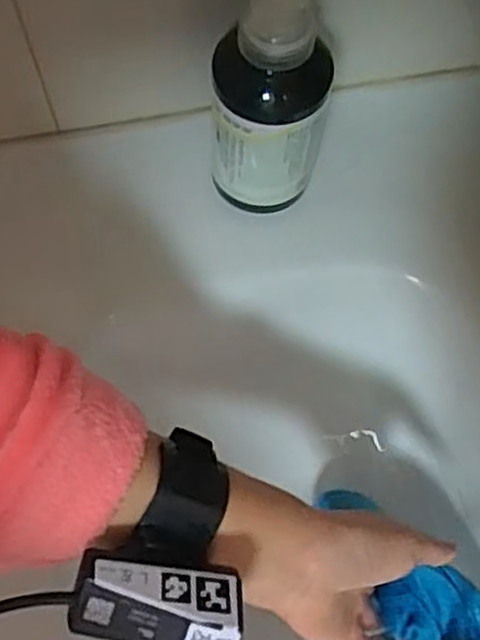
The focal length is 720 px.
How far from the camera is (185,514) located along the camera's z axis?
33.9 cm

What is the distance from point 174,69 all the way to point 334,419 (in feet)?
0.945

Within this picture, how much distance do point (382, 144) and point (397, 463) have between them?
248 mm

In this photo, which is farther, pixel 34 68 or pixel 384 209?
pixel 384 209

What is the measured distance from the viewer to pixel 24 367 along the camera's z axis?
301 mm

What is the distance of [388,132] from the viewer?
1.752ft

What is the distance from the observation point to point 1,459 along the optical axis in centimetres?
29.1

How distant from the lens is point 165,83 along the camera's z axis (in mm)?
494

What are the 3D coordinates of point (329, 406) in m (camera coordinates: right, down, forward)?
(0.068, 0.065, 0.564)

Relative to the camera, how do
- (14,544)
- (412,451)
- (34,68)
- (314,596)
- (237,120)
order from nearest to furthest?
(14,544), (314,596), (237,120), (34,68), (412,451)

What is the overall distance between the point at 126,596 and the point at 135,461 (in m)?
0.055

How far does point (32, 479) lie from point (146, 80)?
0.994ft

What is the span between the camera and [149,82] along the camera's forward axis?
492 mm

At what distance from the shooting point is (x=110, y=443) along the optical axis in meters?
0.319

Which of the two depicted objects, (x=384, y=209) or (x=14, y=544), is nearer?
(x=14, y=544)

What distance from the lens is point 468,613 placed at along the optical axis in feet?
1.545

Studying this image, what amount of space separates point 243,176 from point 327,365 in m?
0.167

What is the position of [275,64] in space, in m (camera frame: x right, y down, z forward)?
(0.019, -0.142, 0.388)

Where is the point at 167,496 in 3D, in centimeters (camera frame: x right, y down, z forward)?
(-3.4, 8.0, 33.7)

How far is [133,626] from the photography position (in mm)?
304

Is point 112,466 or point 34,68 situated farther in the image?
point 34,68

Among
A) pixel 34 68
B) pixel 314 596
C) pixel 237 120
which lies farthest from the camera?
pixel 34 68

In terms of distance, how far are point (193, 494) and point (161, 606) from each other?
54 mm
